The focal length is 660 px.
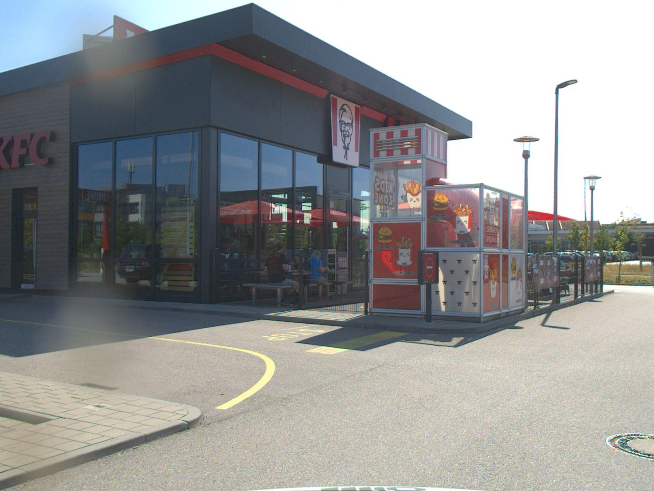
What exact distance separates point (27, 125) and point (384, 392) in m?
16.4

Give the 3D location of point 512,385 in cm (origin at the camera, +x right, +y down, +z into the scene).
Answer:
(209, 150, 741)

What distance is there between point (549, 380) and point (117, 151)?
44.8 feet

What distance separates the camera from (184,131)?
54.0ft

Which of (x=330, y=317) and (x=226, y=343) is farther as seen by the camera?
(x=330, y=317)

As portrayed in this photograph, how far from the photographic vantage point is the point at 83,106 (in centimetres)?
1825

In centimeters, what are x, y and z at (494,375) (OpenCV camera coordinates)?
(201, 149, 787)

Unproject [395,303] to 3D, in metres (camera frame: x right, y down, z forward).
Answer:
(1.42, 1.14, 13.55)

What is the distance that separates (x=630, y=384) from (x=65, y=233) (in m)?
15.5

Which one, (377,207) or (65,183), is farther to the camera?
(65,183)

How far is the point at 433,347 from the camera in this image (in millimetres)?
10100

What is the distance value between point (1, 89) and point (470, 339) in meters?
15.9

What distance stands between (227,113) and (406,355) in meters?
9.14

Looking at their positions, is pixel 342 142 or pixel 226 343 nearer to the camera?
pixel 226 343

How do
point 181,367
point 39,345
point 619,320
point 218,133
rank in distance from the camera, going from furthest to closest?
point 218,133 > point 619,320 > point 39,345 > point 181,367

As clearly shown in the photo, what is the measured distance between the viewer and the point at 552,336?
1146 cm

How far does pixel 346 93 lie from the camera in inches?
786

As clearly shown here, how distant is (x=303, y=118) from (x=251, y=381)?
1267 cm

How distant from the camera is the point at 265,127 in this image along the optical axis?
1769 cm

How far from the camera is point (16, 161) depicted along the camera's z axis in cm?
1945

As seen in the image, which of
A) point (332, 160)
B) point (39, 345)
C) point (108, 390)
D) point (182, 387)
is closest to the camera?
point (108, 390)

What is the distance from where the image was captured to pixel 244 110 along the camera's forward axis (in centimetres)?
1689

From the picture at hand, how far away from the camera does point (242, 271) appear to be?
18727 mm
